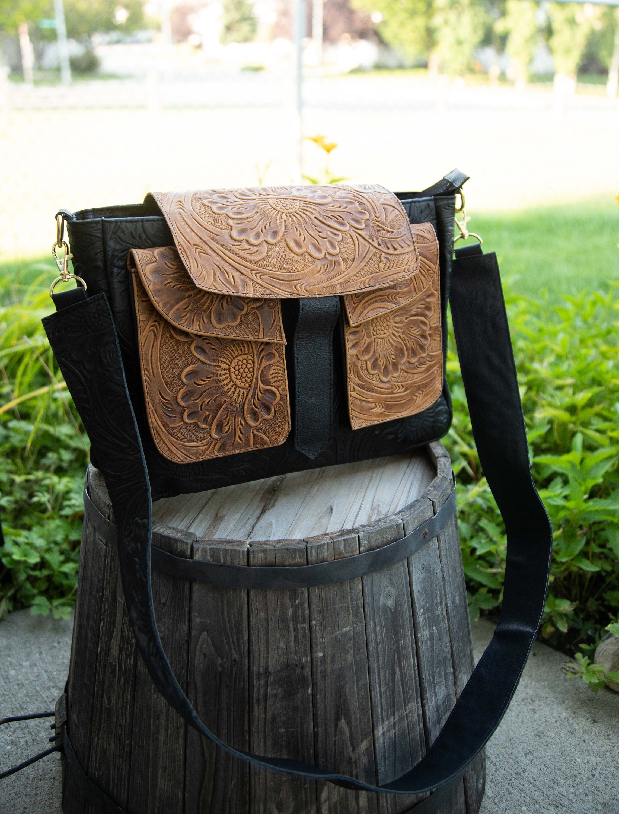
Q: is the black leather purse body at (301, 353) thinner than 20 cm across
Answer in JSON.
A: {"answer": false}
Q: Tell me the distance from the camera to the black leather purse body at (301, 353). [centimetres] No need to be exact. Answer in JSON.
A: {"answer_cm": 91}
